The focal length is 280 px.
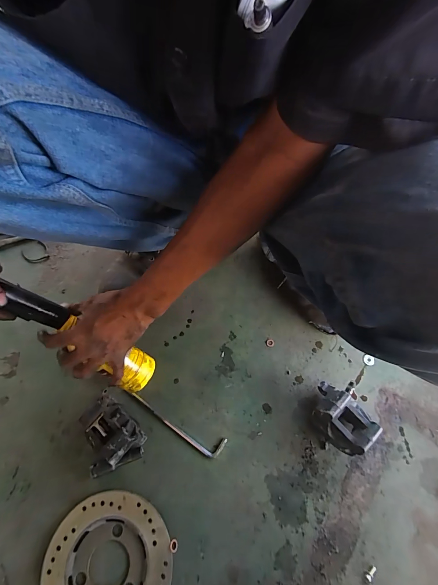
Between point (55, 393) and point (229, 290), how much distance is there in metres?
0.358

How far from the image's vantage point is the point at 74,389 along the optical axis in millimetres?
495

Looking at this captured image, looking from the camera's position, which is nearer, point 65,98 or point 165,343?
point 65,98

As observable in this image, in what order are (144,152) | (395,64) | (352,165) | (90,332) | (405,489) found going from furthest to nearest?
(405,489) > (90,332) > (144,152) > (352,165) > (395,64)

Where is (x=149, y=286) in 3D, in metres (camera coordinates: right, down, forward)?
(-0.088, -0.008, 0.357)

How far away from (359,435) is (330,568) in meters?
0.185

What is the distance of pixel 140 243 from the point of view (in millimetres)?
422

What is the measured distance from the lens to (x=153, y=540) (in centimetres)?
40.2

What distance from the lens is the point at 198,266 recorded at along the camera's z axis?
0.329 metres

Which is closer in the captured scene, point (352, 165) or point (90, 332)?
point (352, 165)

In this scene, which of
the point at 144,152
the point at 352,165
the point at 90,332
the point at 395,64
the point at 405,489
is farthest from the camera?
the point at 405,489

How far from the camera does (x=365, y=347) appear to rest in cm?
19.5

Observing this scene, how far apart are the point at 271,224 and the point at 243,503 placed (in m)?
0.405

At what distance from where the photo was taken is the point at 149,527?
1.340 feet

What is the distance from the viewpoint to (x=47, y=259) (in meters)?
0.598

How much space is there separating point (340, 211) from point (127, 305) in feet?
0.905

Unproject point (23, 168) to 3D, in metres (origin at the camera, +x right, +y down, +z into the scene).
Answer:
(-0.150, -0.095, 0.219)

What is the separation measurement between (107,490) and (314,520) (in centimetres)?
30.9

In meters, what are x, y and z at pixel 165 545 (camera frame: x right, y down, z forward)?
(-0.076, 0.356, 0.401)

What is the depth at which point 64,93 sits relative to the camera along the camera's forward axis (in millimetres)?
216

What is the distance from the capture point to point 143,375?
1.476 ft

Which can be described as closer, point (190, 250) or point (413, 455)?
point (190, 250)

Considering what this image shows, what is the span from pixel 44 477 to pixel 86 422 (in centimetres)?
11.8
